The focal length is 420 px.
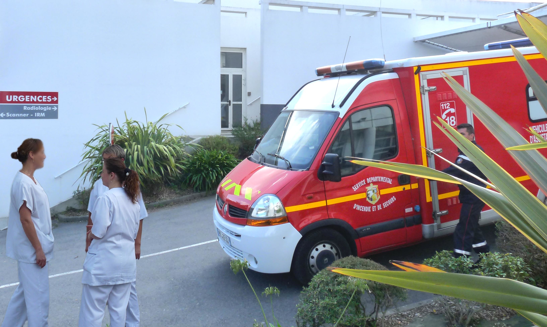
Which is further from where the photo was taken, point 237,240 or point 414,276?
point 237,240

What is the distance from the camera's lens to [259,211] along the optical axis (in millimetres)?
4758

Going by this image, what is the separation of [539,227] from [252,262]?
3577 mm

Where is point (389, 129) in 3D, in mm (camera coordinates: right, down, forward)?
(1490, -431, 5359)

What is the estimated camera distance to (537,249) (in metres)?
3.99

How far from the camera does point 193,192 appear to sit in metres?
10.9

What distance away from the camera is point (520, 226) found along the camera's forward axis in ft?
5.72

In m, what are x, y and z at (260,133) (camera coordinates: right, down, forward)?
(-0.40, -0.92, 12.84)

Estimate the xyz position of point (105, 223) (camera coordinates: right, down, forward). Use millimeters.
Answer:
(-1342, 481, 3338)

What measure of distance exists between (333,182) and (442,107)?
190 centimetres

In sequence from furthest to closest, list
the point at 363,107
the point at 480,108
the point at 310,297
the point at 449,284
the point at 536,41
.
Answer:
the point at 363,107, the point at 310,297, the point at 480,108, the point at 536,41, the point at 449,284

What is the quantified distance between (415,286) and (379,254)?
16.6 feet

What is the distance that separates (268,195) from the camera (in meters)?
4.78

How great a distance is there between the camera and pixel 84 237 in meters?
8.34

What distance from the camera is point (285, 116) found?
5988mm

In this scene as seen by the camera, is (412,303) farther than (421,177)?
Yes

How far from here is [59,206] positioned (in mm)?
10719

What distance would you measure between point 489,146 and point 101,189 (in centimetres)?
503

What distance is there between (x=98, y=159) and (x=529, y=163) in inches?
389

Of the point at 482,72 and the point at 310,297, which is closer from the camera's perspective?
the point at 310,297

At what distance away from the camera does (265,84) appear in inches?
522

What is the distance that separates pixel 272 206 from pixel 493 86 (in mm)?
3670

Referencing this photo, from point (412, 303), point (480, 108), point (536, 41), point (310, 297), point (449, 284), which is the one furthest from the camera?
point (412, 303)
